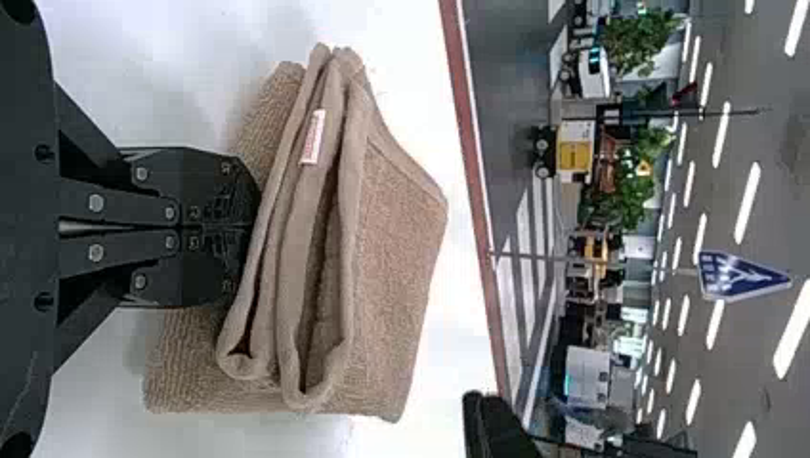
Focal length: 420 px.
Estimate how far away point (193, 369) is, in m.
0.184
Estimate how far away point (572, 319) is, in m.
7.897
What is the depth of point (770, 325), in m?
4.298
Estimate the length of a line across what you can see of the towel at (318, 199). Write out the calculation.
True size ≈ 20.0 cm
Edges: (272, 409), (351, 52)
Size in the image = √((351 − 272)² + (409 − 52)²) = 366 px
